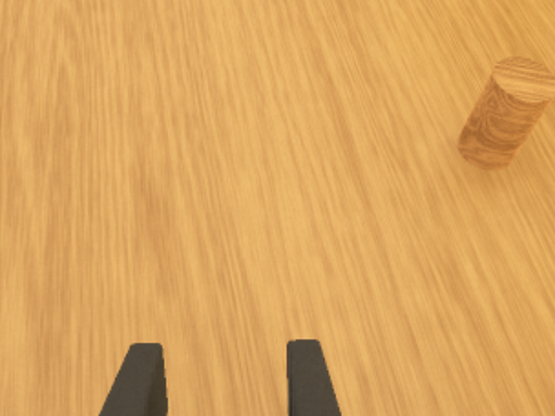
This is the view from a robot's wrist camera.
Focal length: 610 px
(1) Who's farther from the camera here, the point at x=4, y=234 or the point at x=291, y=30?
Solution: The point at x=291, y=30.
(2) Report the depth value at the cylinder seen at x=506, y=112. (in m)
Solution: 0.283 meters.
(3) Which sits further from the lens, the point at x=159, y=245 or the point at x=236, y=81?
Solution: The point at x=236, y=81.
